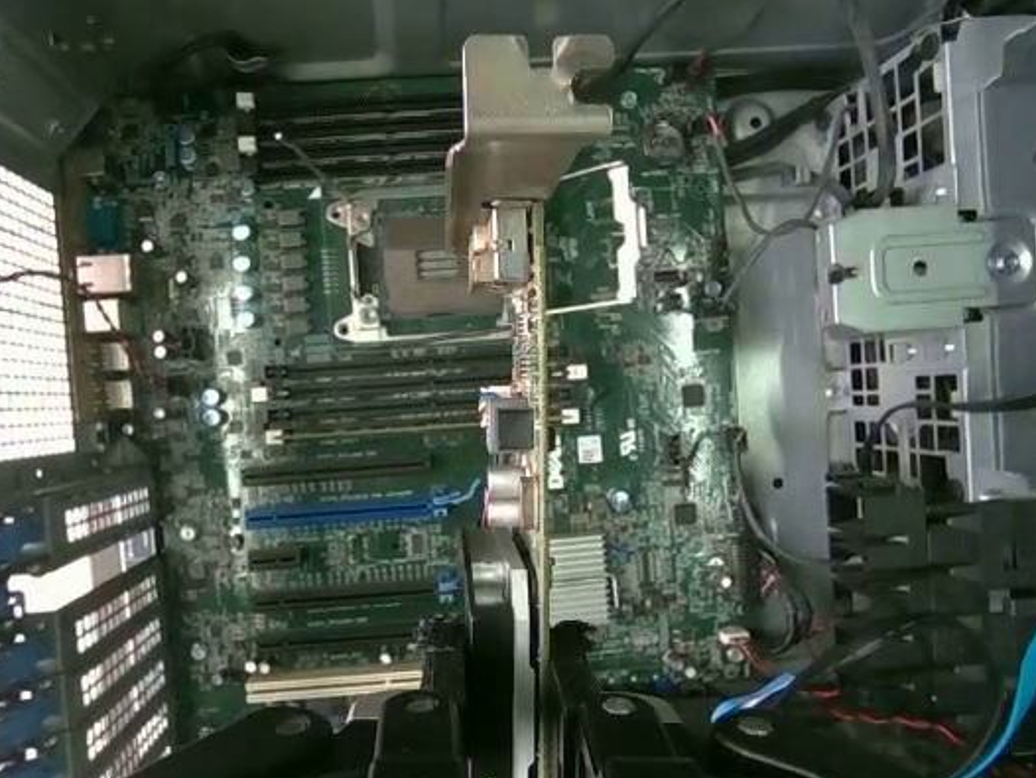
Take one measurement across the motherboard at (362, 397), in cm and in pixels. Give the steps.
Real size ≈ 29.3 cm
Edges: (130, 421), (729, 361)
Apparent size = √((729 - 130)² + (421 - 361)²) = 602 px
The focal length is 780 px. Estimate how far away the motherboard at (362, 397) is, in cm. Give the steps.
Depth = focal length × real size / apparent size = 780 × 29.3 / 602 = 38.0 cm
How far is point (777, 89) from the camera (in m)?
0.398
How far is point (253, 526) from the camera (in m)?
0.370
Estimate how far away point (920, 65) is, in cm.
32.4
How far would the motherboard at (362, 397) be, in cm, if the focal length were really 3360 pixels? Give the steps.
Depth = focal length × real size / apparent size = 3360 × 29.3 / 602 = 163.5 cm
